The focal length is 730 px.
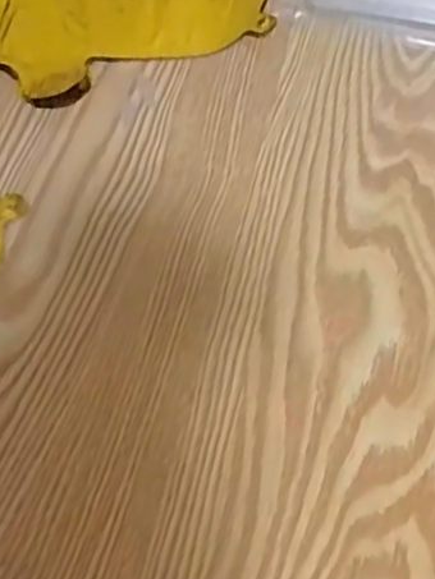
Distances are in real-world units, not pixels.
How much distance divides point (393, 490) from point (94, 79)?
11.28 inches

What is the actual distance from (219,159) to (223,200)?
0.093 feet

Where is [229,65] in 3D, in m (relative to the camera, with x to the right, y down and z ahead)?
(0.008, -0.141, 0.450)

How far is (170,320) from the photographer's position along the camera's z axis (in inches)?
14.46

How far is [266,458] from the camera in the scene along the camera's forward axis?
0.337 m

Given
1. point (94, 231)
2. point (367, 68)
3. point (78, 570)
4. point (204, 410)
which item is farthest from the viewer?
point (367, 68)

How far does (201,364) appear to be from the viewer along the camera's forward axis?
1.171ft

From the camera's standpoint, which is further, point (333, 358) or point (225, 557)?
point (333, 358)

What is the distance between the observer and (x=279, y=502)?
32.8cm

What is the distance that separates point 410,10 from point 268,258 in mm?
214

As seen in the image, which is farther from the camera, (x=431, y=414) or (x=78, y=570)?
(x=431, y=414)

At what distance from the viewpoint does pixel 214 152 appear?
41.7 cm

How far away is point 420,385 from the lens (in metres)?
0.354

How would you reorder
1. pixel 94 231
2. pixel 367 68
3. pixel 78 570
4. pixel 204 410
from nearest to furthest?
pixel 78 570, pixel 204 410, pixel 94 231, pixel 367 68

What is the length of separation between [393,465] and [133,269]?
155mm

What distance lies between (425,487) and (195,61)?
27.9 cm

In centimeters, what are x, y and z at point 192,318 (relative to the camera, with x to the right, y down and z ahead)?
(-1.3, 1.4, 36.8)

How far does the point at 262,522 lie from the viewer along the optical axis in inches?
12.78

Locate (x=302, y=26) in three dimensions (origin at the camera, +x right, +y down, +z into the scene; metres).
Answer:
(0.056, -0.172, 0.465)

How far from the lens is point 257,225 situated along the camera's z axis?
0.395m

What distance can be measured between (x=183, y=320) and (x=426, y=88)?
8.34 inches

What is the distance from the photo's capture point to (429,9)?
0.475m

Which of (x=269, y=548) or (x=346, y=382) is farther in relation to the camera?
(x=346, y=382)
